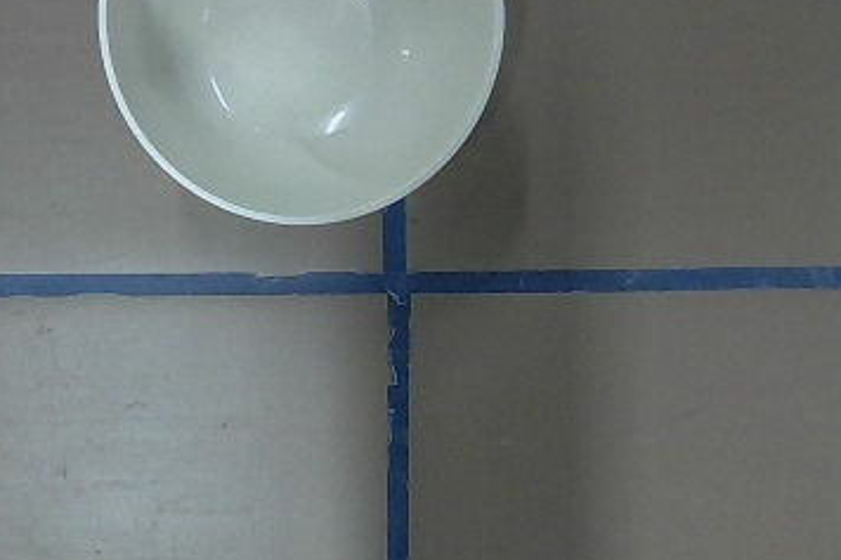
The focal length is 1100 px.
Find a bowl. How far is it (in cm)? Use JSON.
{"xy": [303, 17], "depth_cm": 47.6}
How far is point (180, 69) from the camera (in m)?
0.47
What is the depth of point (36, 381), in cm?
49.4
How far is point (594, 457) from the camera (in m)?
0.50
